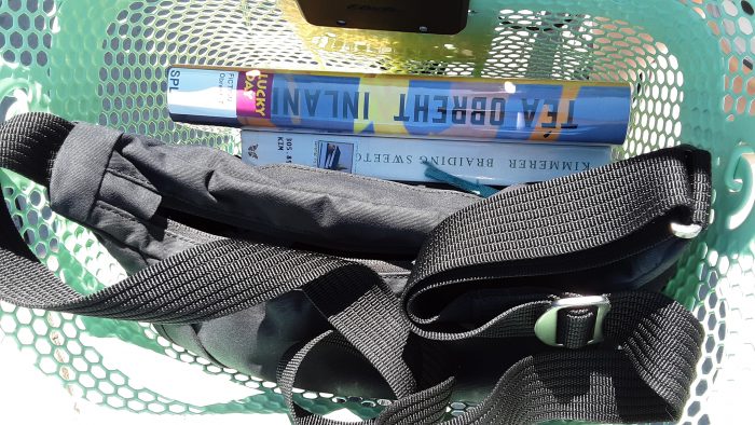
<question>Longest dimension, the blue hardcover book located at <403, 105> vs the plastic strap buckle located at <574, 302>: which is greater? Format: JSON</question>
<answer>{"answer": "blue hardcover book"}</answer>
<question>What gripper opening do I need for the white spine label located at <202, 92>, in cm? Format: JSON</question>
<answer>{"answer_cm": 2.5}</answer>
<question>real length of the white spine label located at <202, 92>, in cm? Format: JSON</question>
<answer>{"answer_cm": 3.6}</answer>
